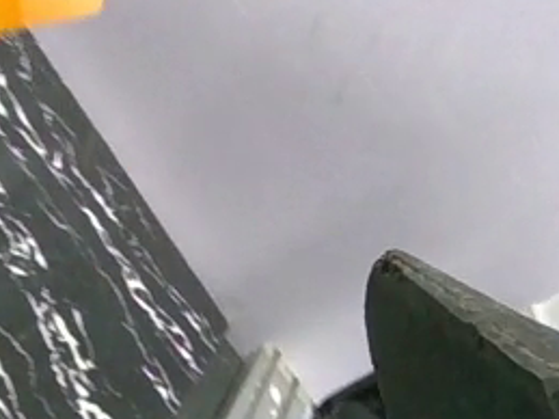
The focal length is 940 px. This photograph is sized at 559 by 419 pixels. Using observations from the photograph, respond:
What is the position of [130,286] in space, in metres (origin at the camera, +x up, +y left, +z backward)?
(-0.055, 0.109, -0.673)

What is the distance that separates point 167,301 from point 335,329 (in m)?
0.174

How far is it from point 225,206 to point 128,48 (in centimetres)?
15.9

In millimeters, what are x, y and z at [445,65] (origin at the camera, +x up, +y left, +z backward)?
(112, -125, -756)

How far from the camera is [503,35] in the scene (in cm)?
74.5

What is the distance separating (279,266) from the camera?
815mm

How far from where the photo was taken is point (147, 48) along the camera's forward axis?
0.785 meters

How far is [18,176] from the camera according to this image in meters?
0.610

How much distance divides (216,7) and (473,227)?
0.889 feet

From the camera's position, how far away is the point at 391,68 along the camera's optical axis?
2.499 feet

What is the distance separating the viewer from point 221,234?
81.4 cm

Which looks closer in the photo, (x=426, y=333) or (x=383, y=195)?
(x=426, y=333)

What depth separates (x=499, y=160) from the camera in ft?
2.518

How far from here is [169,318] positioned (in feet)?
2.305

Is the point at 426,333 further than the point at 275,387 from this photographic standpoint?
No

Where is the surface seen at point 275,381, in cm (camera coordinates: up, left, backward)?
(-14.3, 0.7, -80.3)

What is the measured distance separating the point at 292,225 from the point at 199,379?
0.172 meters

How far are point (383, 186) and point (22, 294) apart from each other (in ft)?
1.144

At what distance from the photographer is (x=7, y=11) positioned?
27.0 centimetres

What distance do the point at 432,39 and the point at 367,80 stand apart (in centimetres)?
5.8
